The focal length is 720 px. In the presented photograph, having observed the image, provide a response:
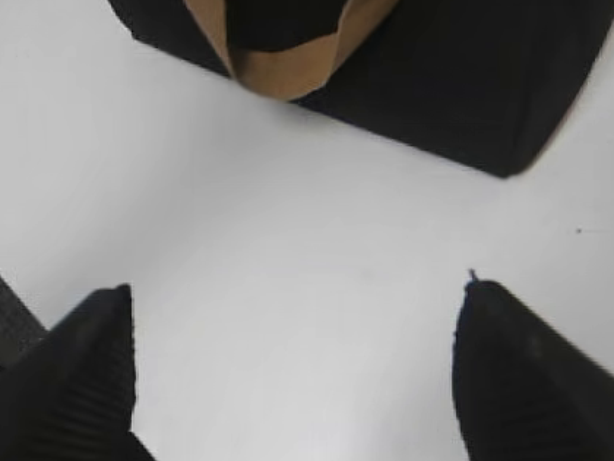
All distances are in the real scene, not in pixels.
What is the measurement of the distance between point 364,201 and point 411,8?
0.117 metres

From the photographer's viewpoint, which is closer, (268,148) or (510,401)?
(510,401)

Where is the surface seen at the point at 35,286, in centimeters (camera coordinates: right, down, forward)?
(-15.3, 3.1, 40.9)

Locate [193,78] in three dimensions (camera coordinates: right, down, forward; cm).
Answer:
(-6.7, -9.0, 41.8)

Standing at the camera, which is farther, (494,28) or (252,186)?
(252,186)

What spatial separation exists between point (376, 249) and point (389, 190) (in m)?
0.032

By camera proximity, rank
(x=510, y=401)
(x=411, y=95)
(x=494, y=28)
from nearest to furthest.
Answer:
(x=510, y=401)
(x=494, y=28)
(x=411, y=95)

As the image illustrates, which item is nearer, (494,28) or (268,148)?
(494,28)

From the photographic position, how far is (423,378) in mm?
348

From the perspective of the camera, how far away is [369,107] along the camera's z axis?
35.9 centimetres

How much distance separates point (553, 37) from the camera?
0.283 meters

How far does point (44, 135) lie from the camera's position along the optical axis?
433mm

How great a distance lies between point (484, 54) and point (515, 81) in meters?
0.017

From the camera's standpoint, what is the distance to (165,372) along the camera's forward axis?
0.377 meters

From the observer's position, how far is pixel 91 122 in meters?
0.427

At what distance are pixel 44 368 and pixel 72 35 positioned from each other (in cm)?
39.8

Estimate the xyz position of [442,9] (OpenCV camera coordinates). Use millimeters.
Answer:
(53, -87, 279)

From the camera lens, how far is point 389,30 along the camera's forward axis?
0.302 m

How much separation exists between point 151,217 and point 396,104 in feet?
0.502

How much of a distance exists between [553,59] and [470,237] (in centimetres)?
9.9

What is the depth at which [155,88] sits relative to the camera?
0.422 metres

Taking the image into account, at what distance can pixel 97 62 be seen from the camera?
43.7 centimetres

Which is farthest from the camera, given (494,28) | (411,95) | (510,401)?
(411,95)
